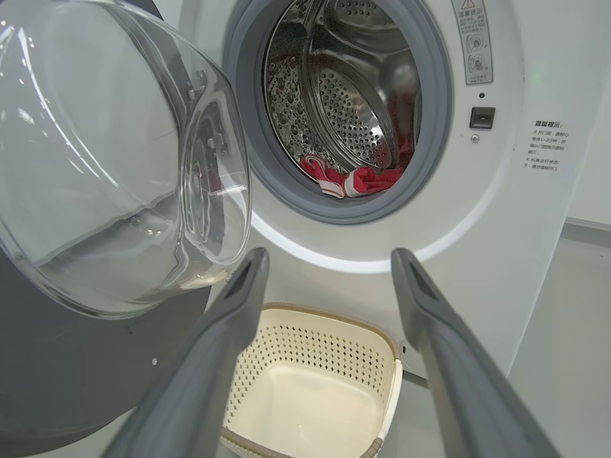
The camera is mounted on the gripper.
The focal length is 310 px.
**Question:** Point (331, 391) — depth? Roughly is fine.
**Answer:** 546mm

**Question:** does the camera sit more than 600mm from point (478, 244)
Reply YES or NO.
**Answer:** NO

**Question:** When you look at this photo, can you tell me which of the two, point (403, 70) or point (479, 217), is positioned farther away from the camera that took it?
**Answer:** Point (403, 70)

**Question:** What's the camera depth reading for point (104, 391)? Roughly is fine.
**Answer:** 239mm

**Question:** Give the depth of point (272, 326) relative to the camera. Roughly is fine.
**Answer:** 564mm

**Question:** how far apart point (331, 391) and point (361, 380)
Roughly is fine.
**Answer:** 58mm

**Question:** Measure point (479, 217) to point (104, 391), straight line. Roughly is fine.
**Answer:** 389mm

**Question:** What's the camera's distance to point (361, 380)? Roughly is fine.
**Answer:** 540mm

